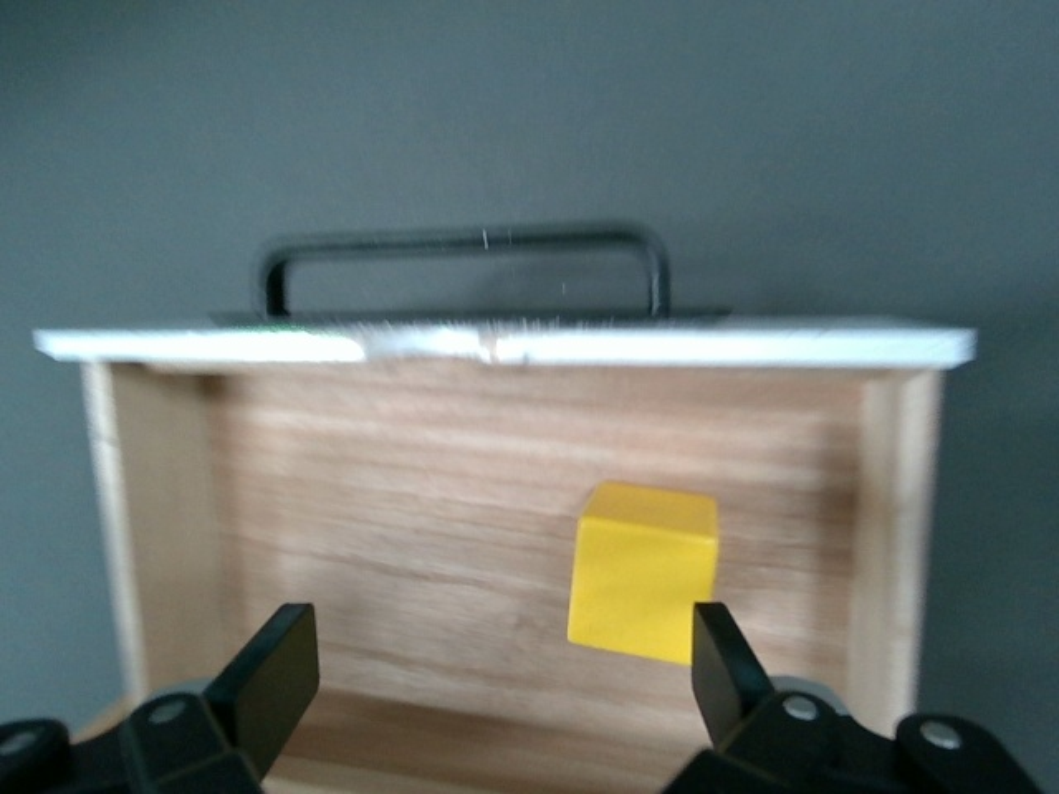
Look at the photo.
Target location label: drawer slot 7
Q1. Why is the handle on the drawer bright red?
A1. The handle is not red; it is black.

Q2. Camera distance of the block at (647,571)? Round it.
A2. approx. 21 centimetres

Q3. Does the block at (647,571) fit in 7 centimetres of space side to side?
A3. yes

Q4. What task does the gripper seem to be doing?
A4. It seems to be picking up a block from an open drawer or placing one in it.

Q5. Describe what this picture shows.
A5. A black two-fingered gripper is over an open wooden drawer with a yellow block inside, against a dark grey surface.

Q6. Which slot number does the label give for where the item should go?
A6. The label gives slot 7.

